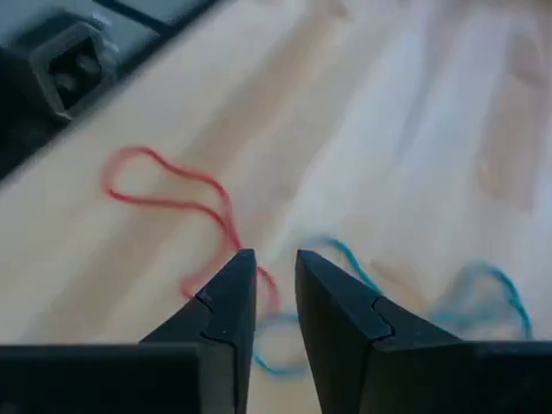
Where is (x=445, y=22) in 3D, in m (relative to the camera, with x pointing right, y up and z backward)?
(0.158, 0.173, -0.361)

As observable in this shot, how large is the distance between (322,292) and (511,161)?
249 millimetres

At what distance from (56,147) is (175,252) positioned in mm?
100

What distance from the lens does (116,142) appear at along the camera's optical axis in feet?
0.734

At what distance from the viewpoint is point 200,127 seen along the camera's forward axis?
0.242 metres

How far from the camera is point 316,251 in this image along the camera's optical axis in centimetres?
20.9

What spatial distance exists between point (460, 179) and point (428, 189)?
2.7 centimetres

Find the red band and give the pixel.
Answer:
(174, 200)

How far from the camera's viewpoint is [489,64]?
1.096 ft

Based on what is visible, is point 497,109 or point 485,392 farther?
point 497,109

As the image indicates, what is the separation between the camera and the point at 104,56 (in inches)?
8.55

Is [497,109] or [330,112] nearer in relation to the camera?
[330,112]

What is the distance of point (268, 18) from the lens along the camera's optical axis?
1.046 ft

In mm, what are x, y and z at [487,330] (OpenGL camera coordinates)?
(109, -64, -202)

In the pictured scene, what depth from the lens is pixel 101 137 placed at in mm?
224

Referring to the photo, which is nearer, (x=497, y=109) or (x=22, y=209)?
(x=22, y=209)

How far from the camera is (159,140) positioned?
0.230 meters

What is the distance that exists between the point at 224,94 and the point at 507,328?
8.61 inches
